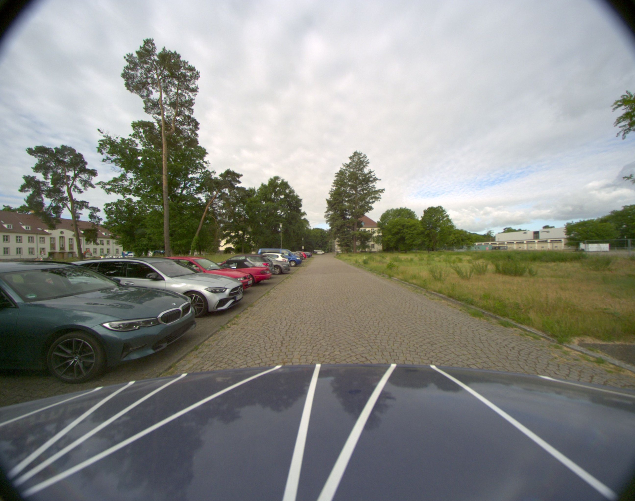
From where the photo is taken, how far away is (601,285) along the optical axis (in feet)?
24.7

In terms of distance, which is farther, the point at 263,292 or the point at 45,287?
the point at 263,292

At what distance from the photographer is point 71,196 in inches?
1605

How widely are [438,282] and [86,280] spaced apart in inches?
439

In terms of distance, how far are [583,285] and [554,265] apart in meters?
9.57

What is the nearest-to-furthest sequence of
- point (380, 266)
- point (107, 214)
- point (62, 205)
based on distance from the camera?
1. point (380, 266)
2. point (62, 205)
3. point (107, 214)

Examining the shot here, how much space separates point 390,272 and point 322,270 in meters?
6.11

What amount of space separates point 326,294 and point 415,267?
449 inches

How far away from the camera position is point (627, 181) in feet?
22.3

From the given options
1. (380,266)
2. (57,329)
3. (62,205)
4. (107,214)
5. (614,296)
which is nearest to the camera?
(57,329)

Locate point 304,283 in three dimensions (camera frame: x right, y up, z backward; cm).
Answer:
(-73, -157, -1146)

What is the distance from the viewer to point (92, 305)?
10.9ft

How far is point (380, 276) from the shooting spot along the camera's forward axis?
14.0 meters

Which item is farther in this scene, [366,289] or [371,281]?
[371,281]

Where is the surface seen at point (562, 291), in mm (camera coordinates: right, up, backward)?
(7937, -1244, -7263)

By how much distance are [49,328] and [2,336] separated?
0.38 m

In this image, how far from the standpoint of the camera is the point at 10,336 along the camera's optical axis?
2.60 meters

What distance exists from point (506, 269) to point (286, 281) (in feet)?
37.6

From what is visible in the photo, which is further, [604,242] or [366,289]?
[604,242]

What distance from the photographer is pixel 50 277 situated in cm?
364

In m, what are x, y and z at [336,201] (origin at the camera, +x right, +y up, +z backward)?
(4.87, 14.51, -62.49)

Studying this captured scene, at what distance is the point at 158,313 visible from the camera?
3512mm

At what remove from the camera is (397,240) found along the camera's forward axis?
7003 centimetres
